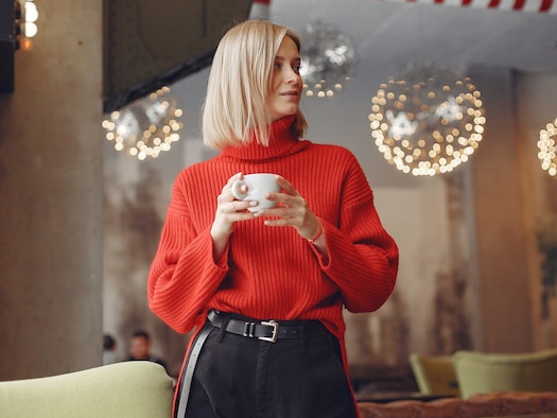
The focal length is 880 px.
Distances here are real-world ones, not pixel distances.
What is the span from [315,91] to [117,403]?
18.8 feet

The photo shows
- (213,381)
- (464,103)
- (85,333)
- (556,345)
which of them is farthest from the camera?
(556,345)

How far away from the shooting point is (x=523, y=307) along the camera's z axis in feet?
37.4

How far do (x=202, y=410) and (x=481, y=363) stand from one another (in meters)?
5.78

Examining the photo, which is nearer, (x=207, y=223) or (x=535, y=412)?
(x=207, y=223)

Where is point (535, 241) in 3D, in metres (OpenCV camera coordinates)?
(3.37, 0.42, 11.52)

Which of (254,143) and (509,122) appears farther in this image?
(509,122)

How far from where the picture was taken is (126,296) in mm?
9880

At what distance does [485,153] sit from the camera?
37.7 feet

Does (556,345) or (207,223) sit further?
(556,345)

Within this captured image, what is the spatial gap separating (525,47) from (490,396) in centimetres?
749

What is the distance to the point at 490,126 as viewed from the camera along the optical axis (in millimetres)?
11526

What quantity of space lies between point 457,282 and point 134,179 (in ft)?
14.0

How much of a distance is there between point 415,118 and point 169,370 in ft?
13.7

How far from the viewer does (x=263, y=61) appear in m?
1.87

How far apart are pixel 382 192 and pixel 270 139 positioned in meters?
9.21

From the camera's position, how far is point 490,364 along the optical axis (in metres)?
7.12

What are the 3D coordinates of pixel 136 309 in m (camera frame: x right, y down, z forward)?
(-1.60, 1.13, 9.89)

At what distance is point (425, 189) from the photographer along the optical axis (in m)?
11.2

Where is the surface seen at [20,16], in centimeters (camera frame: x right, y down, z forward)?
(-95, -71, 324)

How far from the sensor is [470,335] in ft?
36.6

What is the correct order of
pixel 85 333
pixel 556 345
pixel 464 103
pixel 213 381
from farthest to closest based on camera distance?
pixel 556 345, pixel 464 103, pixel 85 333, pixel 213 381

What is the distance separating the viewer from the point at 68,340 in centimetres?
356
